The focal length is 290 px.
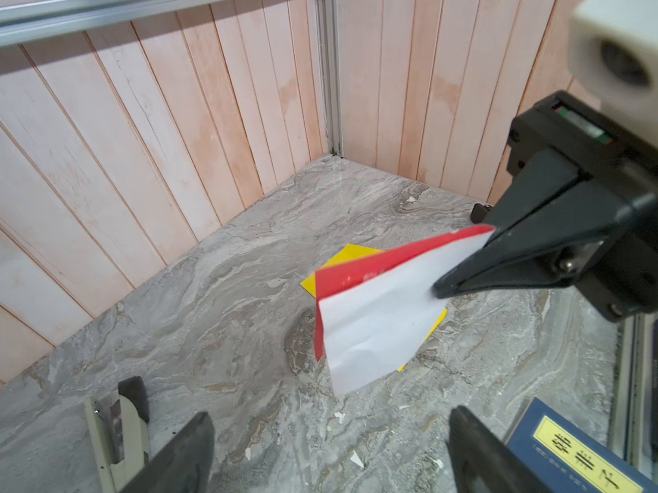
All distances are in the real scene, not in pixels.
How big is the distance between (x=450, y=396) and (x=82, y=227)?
1.993 ft

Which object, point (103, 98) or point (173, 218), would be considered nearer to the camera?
point (103, 98)

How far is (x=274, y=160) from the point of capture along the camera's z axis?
747 mm

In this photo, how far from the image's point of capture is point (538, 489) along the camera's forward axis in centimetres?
6.0

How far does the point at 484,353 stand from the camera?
1.332 ft

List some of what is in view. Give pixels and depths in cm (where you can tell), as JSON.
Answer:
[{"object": "envelope", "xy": [348, 258]}, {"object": "letter", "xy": [378, 322], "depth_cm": 15.8}]

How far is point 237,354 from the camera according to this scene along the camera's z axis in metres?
0.438

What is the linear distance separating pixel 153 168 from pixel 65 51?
0.177 metres

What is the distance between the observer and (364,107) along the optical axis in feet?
2.584

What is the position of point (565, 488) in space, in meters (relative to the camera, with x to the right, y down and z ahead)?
(0.247, 0.236, 0.290)

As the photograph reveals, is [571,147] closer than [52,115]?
Yes

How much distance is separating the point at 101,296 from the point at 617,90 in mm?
674

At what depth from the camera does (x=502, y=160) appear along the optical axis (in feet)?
2.136

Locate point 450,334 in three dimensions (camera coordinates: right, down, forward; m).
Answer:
(0.184, 0.125, 0.431)

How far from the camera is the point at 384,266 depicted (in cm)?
12.5

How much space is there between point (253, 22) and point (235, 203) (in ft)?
1.130

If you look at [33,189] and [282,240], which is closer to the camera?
[33,189]

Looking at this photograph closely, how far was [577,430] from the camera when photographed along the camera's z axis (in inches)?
12.73
